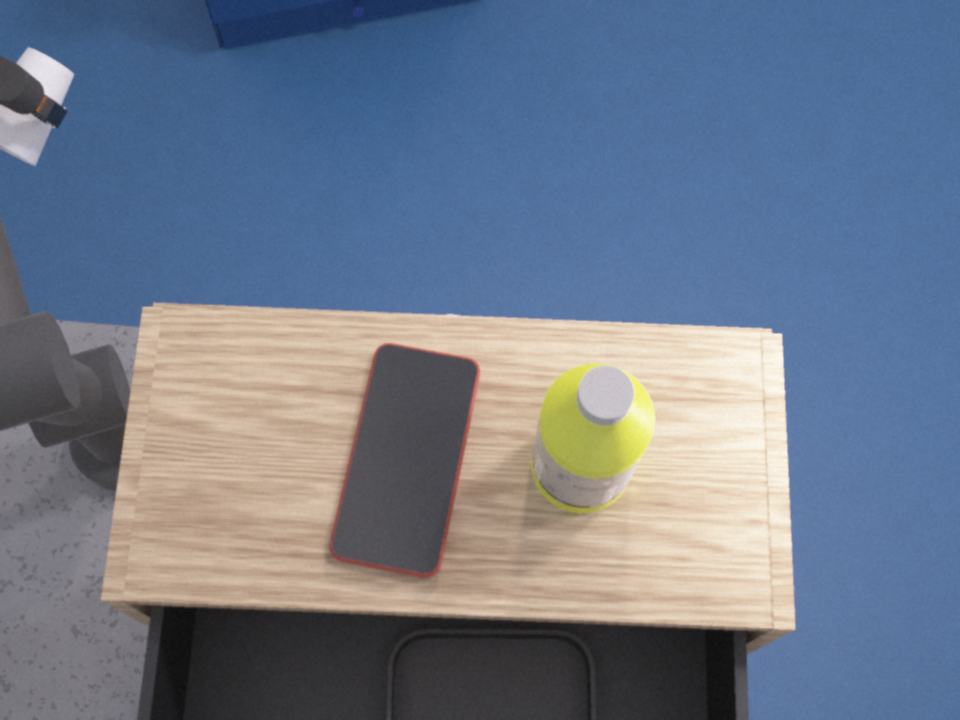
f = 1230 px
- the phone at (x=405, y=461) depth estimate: 79 cm
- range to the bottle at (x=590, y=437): 68 cm
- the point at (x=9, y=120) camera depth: 136 cm
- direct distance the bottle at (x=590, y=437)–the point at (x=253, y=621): 35 cm
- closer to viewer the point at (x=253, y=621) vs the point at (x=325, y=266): the point at (x=253, y=621)
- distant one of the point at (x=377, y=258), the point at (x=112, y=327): the point at (x=377, y=258)
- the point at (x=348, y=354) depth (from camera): 82 cm
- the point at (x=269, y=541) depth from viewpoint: 78 cm
